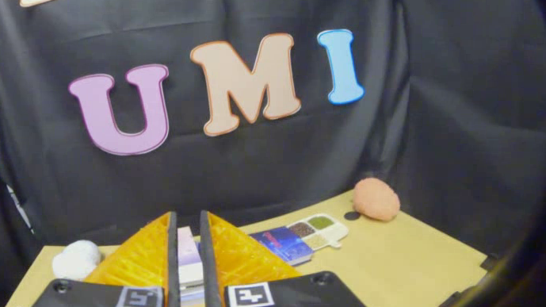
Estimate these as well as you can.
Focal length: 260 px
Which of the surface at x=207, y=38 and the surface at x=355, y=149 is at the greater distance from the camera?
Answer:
The surface at x=355, y=149.
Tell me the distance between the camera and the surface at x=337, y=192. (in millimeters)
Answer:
About 1040 mm.
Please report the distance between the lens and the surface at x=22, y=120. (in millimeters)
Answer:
About 534 mm.
